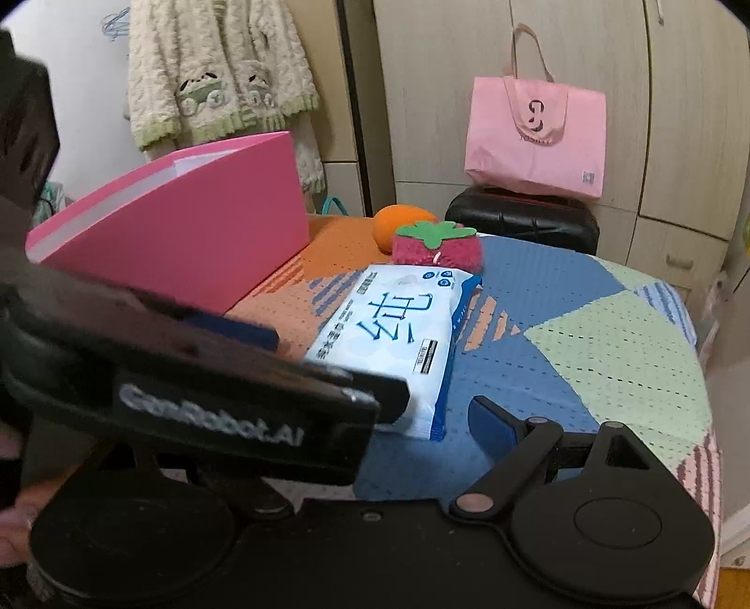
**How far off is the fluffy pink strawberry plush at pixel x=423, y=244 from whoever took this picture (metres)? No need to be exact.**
About 0.24 metres from the camera.

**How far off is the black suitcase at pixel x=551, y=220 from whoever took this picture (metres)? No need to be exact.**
About 0.64 metres from the camera.

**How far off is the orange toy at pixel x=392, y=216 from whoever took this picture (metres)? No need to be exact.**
About 0.27 metres from the camera.

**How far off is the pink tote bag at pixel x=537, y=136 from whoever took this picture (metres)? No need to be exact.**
About 0.61 metres from the camera.

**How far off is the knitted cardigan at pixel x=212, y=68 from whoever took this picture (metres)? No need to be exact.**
About 0.65 metres from the camera.

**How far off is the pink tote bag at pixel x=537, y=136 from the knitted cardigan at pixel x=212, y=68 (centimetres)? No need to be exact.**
roughly 81 centimetres

